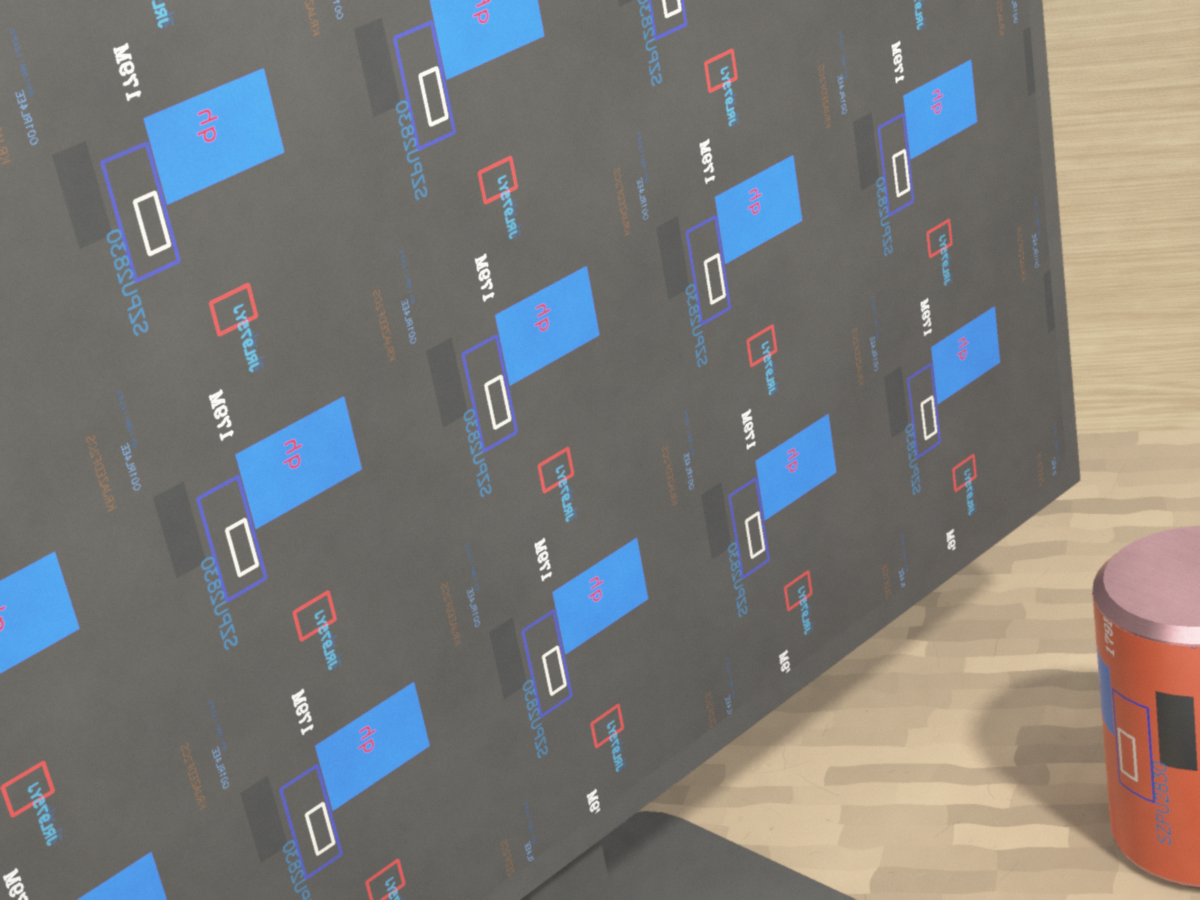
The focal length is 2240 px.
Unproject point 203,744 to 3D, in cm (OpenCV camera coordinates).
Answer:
(-10.8, 8.0, 61.0)

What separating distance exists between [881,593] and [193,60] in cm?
35.8

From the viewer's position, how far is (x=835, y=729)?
2.997 ft

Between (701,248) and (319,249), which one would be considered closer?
(319,249)

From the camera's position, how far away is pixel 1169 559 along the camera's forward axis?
779mm

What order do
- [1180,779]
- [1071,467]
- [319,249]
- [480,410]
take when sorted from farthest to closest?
[1071,467]
[1180,779]
[480,410]
[319,249]

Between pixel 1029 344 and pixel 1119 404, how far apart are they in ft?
5.542

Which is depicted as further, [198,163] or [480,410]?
[480,410]

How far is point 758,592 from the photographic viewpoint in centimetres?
76.3

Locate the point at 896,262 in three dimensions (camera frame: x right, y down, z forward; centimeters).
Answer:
(10.3, -6.5, 77.5)

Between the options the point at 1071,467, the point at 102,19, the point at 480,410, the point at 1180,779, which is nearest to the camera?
the point at 102,19

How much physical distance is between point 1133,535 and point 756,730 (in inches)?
8.26

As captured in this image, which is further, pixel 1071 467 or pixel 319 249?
pixel 1071 467

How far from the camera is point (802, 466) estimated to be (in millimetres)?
764

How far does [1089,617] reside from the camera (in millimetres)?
955

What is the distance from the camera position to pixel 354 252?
0.608 m

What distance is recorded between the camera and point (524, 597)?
0.684m

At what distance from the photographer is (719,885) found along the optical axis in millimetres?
821

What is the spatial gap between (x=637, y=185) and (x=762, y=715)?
8.10 inches

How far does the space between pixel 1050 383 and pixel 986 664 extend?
13.9cm

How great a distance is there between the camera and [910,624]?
97.3cm

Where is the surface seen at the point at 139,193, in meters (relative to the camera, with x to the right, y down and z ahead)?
(-0.115, -0.064, 0.557)
